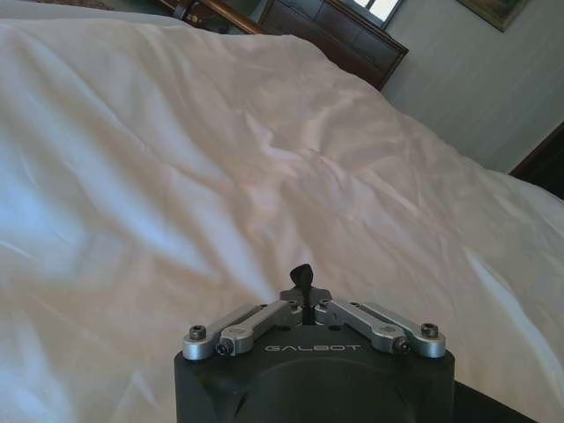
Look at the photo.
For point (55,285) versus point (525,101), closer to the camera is point (55,285).
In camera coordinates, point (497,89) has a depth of 120.6 in.
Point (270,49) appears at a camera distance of 30.8 in.
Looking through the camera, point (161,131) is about 11.0 in away.
